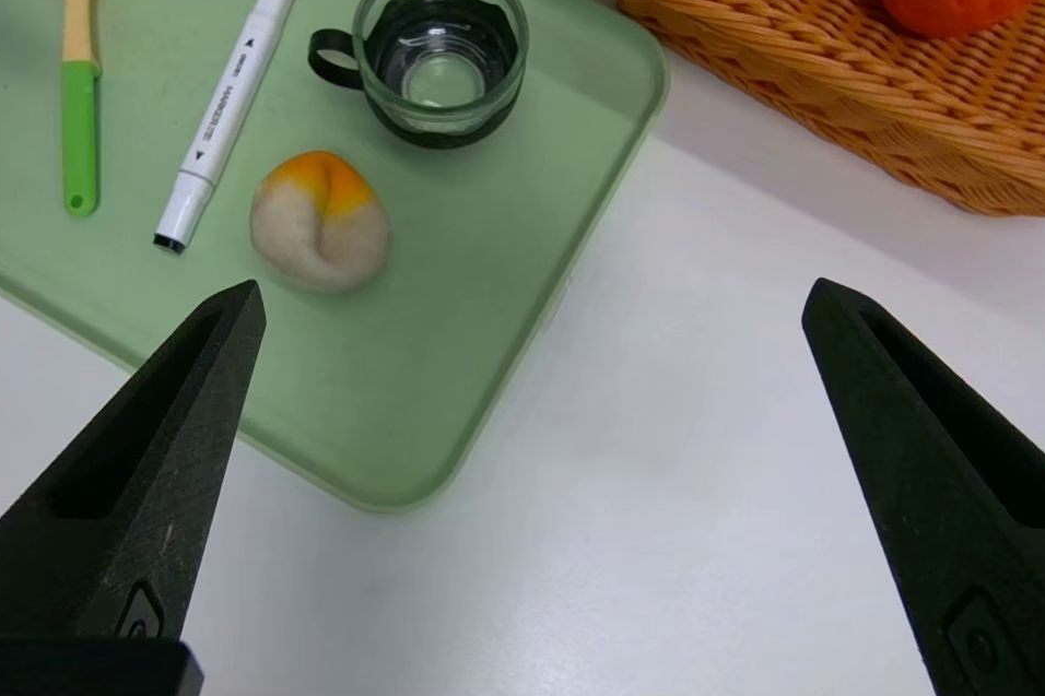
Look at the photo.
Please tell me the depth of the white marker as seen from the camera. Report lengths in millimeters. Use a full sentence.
The photo places the white marker at a depth of 330 millimeters.

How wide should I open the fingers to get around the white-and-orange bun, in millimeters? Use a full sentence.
The white-and-orange bun measures 60 millimeters across.

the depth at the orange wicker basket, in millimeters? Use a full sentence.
In camera coordinates, the orange wicker basket has a depth of 263 millimeters.

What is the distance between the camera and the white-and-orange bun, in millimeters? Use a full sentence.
The white-and-orange bun appears at a camera distance of 302 millimeters.

